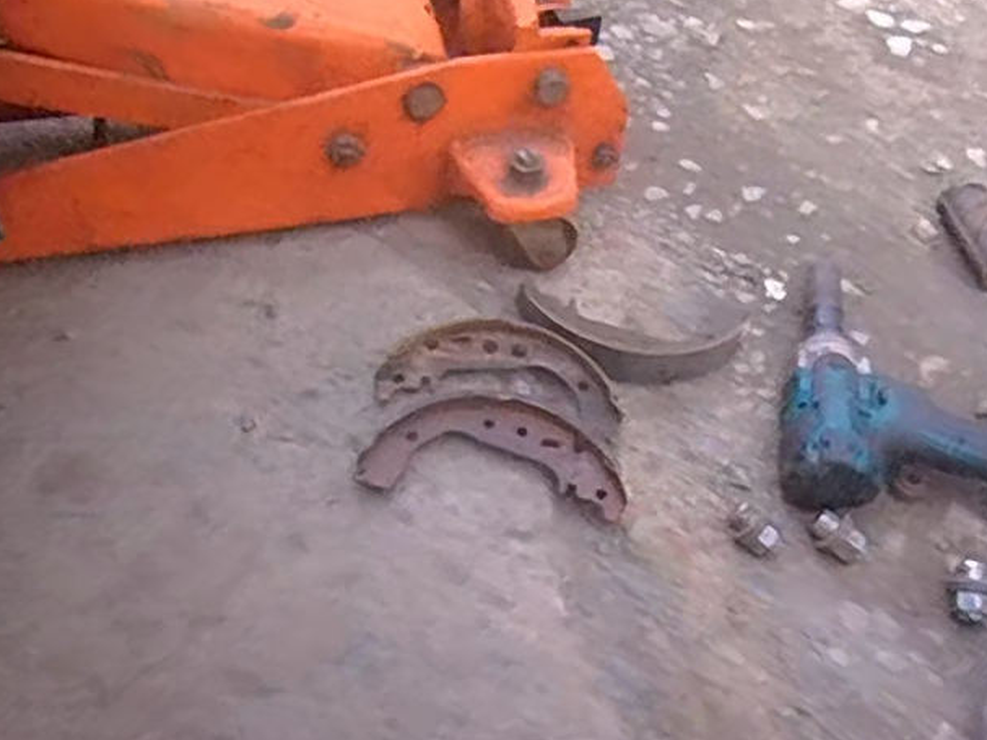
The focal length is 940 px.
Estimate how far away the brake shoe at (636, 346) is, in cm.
68.6
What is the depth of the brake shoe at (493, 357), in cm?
66.3
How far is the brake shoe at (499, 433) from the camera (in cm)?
63.0
